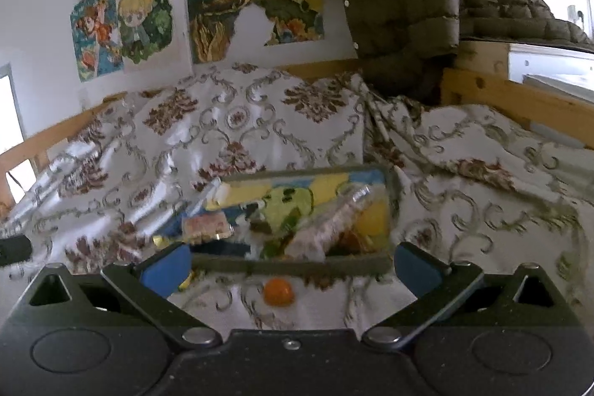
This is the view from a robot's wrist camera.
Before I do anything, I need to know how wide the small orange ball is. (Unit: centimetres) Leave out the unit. 3.8
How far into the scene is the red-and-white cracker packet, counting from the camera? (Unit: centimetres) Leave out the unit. 47.8
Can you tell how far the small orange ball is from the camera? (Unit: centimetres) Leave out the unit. 35.9
